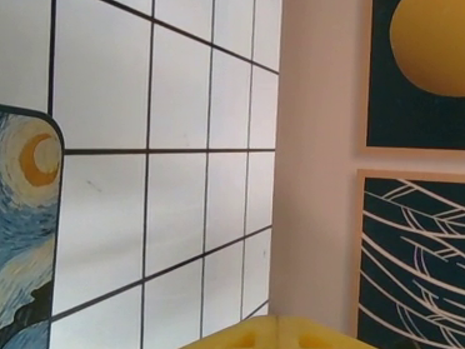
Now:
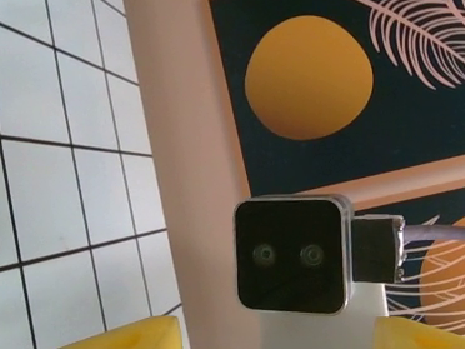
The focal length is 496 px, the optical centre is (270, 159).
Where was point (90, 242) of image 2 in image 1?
[208, 145]
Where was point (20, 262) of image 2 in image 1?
[147, 148]
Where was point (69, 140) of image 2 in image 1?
[210, 39]
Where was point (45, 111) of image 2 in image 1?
[196, 3]
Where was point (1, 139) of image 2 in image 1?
[154, 23]
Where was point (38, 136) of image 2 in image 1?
[185, 28]
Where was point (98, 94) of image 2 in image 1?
out of view
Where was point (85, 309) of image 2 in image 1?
[192, 209]
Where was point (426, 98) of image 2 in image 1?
out of view
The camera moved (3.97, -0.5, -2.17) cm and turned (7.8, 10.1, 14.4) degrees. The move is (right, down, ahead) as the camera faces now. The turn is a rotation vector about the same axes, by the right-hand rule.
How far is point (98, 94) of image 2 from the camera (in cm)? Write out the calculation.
Same point in image 1: out of view, so can't triangulate
Depth by eye: about 55.6 cm
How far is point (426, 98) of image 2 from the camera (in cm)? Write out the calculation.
Same point in image 1: out of view, so can't triangulate
Depth by eye: about 67.1 cm
